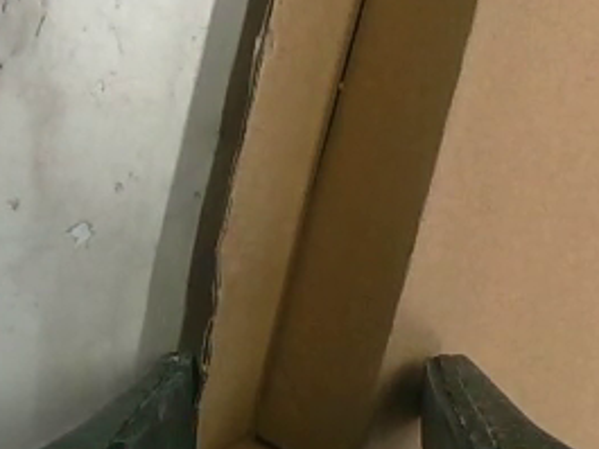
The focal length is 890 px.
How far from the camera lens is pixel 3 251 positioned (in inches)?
5.46

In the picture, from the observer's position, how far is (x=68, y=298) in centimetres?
14.6

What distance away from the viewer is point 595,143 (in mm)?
161

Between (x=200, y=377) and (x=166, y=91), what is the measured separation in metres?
0.047

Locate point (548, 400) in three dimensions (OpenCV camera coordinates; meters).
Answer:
(0.048, 0.034, 0.167)

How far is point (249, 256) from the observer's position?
0.152 meters

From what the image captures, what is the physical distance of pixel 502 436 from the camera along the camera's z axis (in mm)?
102

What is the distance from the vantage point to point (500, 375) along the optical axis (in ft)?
0.518

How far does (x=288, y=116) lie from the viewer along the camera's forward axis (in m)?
0.152

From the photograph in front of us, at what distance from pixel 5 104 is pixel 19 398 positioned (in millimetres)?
46

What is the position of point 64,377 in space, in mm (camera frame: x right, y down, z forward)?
(-38, 25, 147)

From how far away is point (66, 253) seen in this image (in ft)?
0.473

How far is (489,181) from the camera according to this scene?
0.148 meters

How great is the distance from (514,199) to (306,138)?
1.48 inches

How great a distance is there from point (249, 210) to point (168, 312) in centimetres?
2.4

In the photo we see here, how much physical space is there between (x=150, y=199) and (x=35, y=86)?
0.086 ft

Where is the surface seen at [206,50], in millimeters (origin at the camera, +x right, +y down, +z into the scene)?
(-15, -29, 152)

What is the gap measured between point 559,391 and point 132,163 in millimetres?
90
